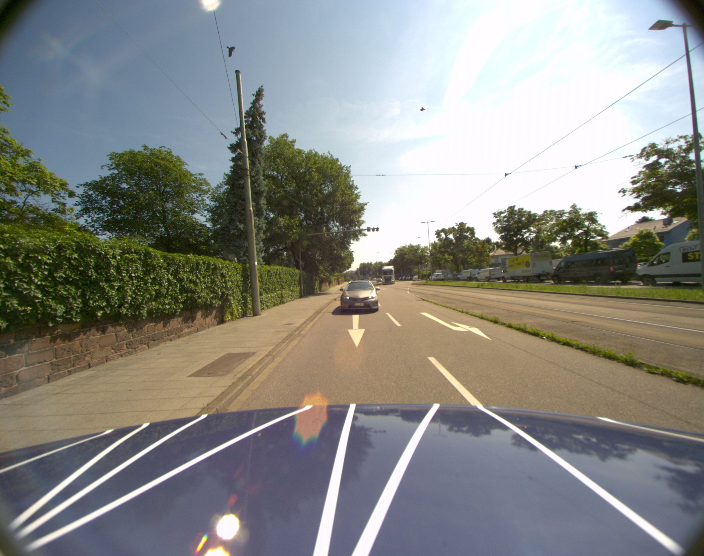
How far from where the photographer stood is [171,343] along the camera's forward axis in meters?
6.48

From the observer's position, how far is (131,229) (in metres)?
15.5

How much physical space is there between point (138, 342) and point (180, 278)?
174 centimetres

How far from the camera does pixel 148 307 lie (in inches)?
226

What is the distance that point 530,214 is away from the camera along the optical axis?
29.9m

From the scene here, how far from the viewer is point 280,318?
10.6 metres

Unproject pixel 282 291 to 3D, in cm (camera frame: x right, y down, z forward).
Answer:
(-460, 71, 1598)

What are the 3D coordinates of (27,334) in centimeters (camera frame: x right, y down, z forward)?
(-477, 79, 363)

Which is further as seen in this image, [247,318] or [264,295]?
[264,295]

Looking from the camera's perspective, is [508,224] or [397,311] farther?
[508,224]

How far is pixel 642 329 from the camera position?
6.31 meters

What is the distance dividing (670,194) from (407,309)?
17.9 metres

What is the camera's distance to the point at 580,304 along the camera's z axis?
1065 cm

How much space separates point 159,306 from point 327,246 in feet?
67.7

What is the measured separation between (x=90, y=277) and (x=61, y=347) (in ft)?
3.99

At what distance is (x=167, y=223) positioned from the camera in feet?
56.1

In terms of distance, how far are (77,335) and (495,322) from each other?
32.3 feet

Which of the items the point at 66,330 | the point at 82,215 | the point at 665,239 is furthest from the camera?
the point at 665,239

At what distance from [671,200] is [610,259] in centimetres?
479

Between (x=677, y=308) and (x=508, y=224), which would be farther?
(x=508, y=224)

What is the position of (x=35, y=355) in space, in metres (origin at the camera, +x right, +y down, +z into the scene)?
(-4.84, 1.14, 3.76)

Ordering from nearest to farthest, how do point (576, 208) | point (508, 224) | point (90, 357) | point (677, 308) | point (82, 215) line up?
point (90, 357) < point (677, 308) < point (82, 215) < point (576, 208) < point (508, 224)

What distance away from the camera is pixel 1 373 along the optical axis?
3394 mm
